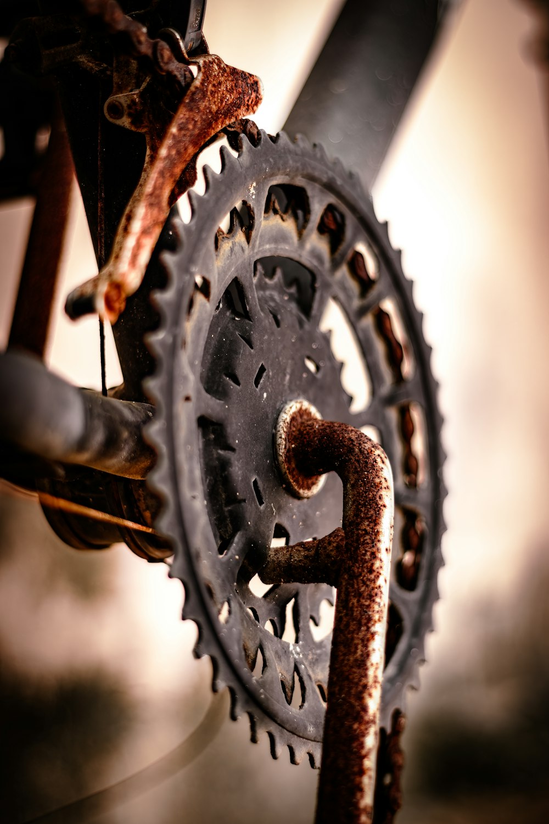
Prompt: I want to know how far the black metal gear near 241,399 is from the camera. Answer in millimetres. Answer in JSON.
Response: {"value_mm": 314}

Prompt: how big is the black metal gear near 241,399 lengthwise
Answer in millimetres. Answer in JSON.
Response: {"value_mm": 192}

